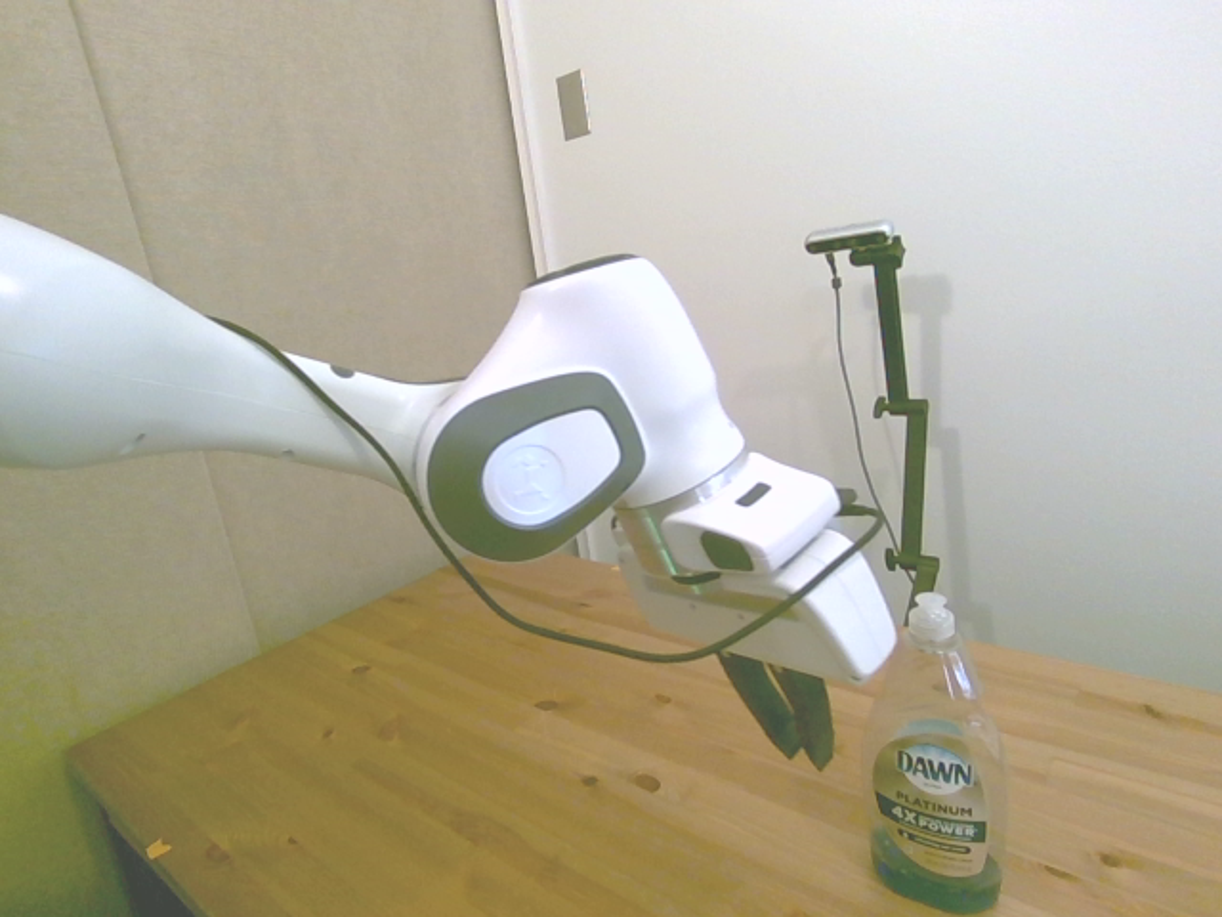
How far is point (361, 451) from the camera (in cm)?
45.2
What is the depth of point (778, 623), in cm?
41.4
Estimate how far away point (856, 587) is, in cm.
38.3
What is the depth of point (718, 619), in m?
0.461
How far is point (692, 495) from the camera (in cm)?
40.3
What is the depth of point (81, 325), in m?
0.303
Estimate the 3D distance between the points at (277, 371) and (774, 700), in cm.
36.8
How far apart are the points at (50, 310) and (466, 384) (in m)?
0.170
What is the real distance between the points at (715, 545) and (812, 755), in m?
0.180
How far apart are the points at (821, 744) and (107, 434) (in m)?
0.424
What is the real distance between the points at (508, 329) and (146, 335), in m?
0.163
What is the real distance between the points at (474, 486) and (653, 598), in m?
0.204
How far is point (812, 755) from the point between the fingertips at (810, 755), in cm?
2.6
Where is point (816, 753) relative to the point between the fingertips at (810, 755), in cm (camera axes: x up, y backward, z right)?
1.2, 2.9, -0.4
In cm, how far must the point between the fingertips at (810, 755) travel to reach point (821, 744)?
3.2
